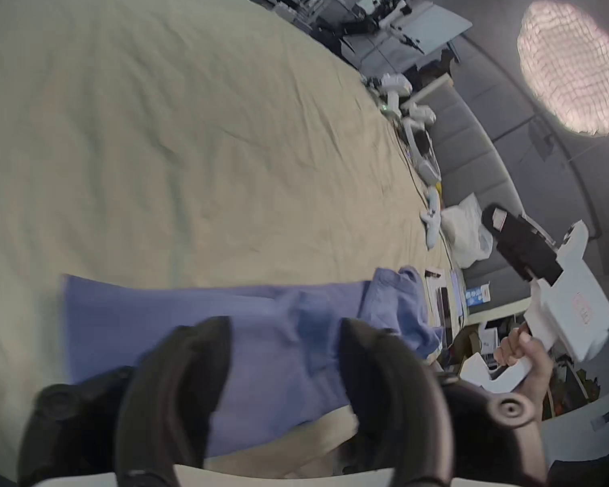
Estimate the true distance between the point at (271, 250) and the point at (357, 217). (in cm) -> 18.7 centimetres
How far does the camera sit from the point at (271, 250) in cm? -> 22.9 centimetres
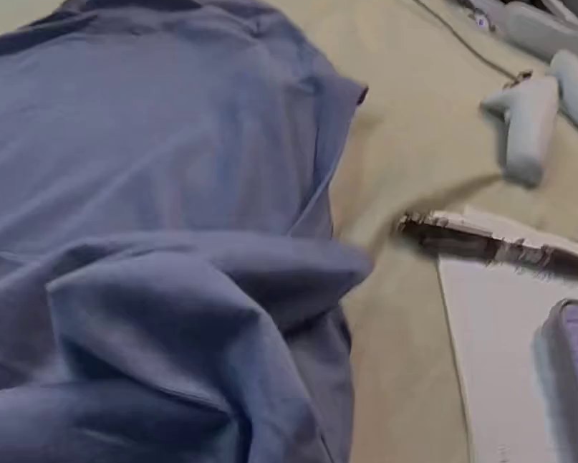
Estimate the true distance between the point at (278, 420) and the point at (294, 113). (in cm) -> 20.0 centimetres
How far does the camera sit from the point at (400, 41) in cm? -> 38.5 centimetres
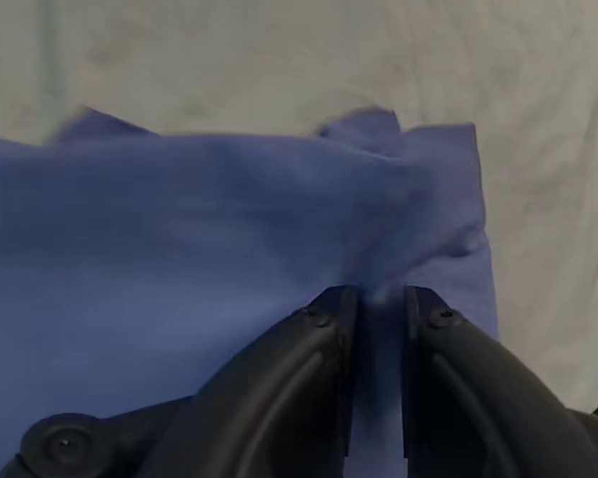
Estimate the true distance between the point at (41, 197) and the point at (500, 331). (in cm) -> 23.3 centimetres
How far does the camera sit from the point at (529, 286) in cm? -> 22.3 centimetres
